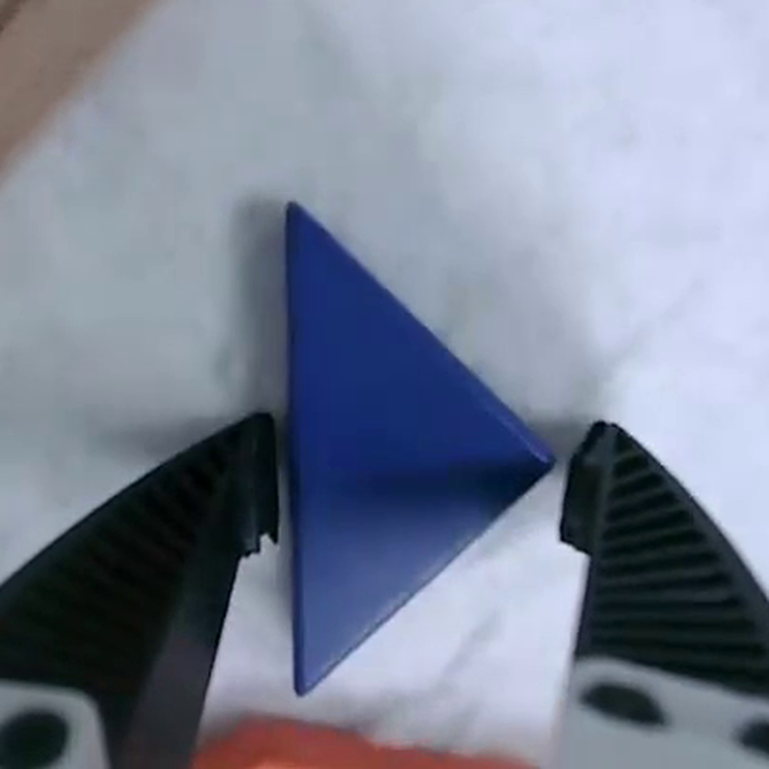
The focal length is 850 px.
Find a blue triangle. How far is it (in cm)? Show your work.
Position in the image: (407, 456)
Edge pixels: (289, 448), (545, 445)
Size in the image = √((545 - 289)² + (448 - 445)²) = 256 px
Real size ≈ 3.4 cm
Depth = focal length · real size / size in the image = 850 · 3.4 / 256 = 11.3 cm
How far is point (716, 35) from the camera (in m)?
0.11
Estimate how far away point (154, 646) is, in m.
0.09
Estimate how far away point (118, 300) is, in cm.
11.3
